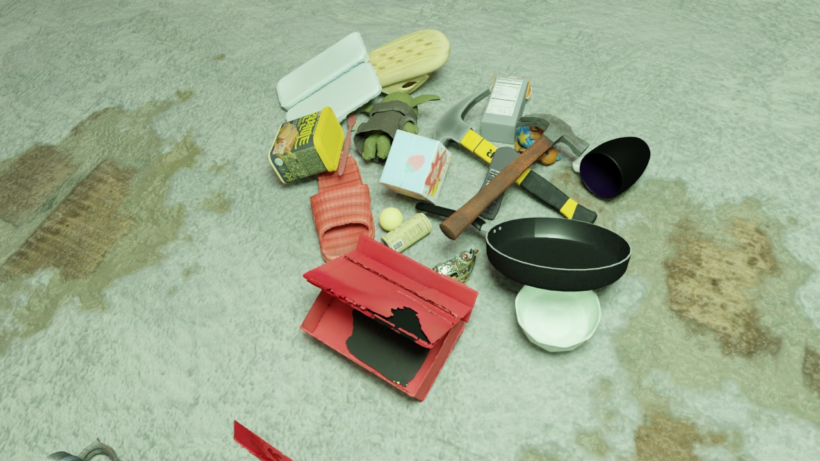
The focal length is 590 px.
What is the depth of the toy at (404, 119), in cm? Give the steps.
Endpoints: (362, 157), (436, 95)
Actual size ≈ 17.7 cm
Size in the image = sqrt((436 - 362)^2 + (157 - 95)^2) = 97 px
Distance = focal length * actual size / size in the image = 590 * 17.7 / 97 = 107.7 cm
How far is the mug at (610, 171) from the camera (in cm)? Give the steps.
Endpoints: (584, 185), (648, 145)
Actual size ≈ 12.6 cm
Size in the image = sqrt((648 - 584)^2 + (185 - 145)^2) = 75 px
Distance = focal length * actual size / size in the image = 590 * 12.6 / 75 = 99.1 cm
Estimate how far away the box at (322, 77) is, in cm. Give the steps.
Endpoints: (285, 118), (371, 63)
Actual size ≈ 19.9 cm
Size in the image = sqrt((371 - 285)^2 + (118 - 63)^2) = 102 px
Distance = focal length * actual size / size in the image = 590 * 19.9 / 102 = 115.1 cm
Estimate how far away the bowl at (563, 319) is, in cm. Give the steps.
Endpoints: (515, 314), (601, 314)
Actual size ≈ 12.2 cm
Size in the image = 601 - 515 = 86 px
Distance = focal length * actual size / size in the image = 590 * 12.2 / 86 = 83.7 cm
